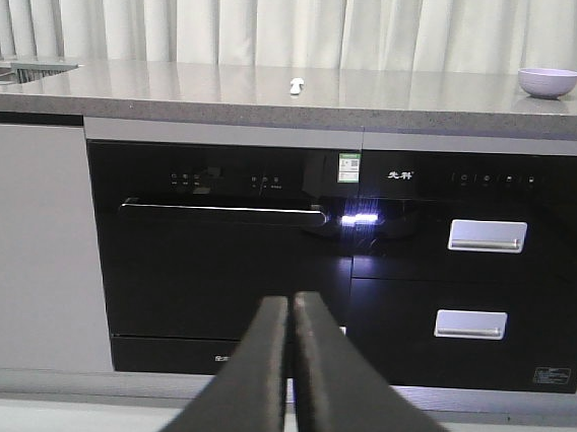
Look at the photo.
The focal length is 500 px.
1. Does pixel <558, 21> appear deeper in the image than pixel <10, 228>?
yes
2. From this vantage point, how far off is pixel <249, 292>? No need to be exact.
approximately 46 inches
3. How far is pixel <475, 219> from me, looking through this camera? No need to be exact.
approximately 43 inches
4. Let me know the depth of pixel <38, 242>. No need to be exact.
approximately 45 inches
5. What distance is pixel <536, 171> from the camera at? No need to be exact.
approximately 42 inches
6. i need the depth for pixel <519, 184>
No need to be exact.
approximately 42 inches
